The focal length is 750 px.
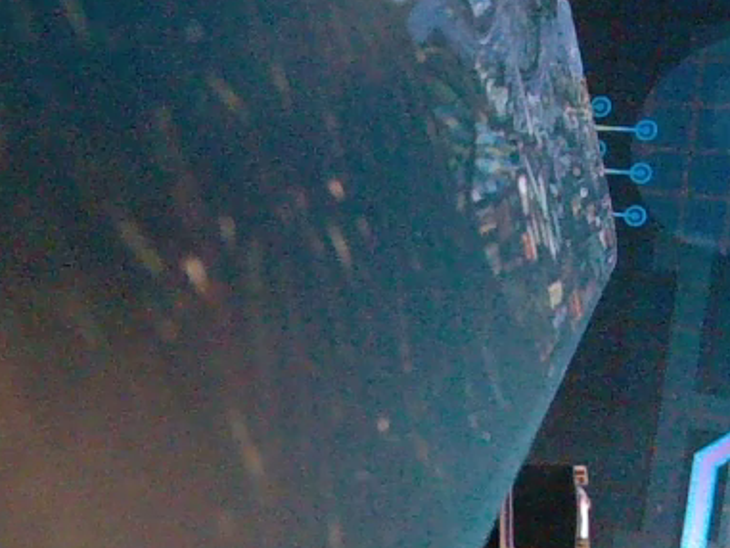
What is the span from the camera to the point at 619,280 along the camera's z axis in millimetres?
672

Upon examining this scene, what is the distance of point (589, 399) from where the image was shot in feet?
2.235

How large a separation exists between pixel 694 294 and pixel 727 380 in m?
0.076

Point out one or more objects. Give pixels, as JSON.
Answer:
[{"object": "tin", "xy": [60, 297]}]

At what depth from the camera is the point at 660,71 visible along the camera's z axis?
2.172 ft

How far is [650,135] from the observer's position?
664mm

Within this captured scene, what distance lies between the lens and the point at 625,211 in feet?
2.202

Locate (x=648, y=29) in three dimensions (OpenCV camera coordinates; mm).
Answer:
(242, -209, 664)

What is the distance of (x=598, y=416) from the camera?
0.679 metres

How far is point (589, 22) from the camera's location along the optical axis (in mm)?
678

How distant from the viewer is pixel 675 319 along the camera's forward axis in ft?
2.167

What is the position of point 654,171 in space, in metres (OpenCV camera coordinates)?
(0.246, -0.088, 0.664)

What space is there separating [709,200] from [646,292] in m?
0.091
